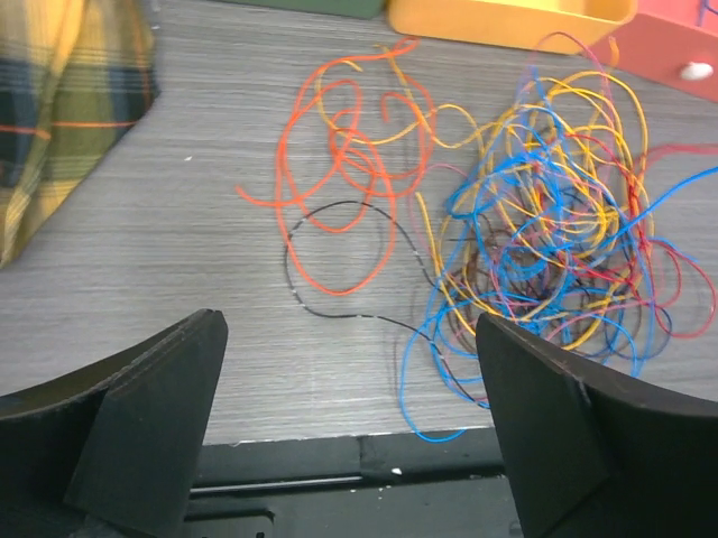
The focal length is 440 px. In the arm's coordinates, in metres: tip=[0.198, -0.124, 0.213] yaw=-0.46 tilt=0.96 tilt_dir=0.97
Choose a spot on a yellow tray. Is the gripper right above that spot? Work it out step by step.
Yellow tray: pixel (507, 22)
Where the gripper would land: (302, 311)
Gap right in the image ≈ 0.152 m
Gap up in the image ≈ 0.221 m
Image right, in the arm's axes = (cos(yaw), sin(yaw)) = (cos(-0.46), sin(-0.46)) = (0.896, -0.444)
Image up, in the arm's axes = (-sin(yaw), cos(yaw)) = (0.444, 0.896)
Move = gap right × image right + gap up × image up = 0.152 × (0.896, -0.444) + 0.221 × (0.444, 0.896) = (0.234, 0.131) m
New position = tip + move = (0.198, -0.124) + (0.234, 0.131) = (0.432, 0.007) m
Distance to move = √(0.234² + 0.131²) = 0.268 m
Lined up (within 0.02 m)? 0.268 ≥ 0.02, so no
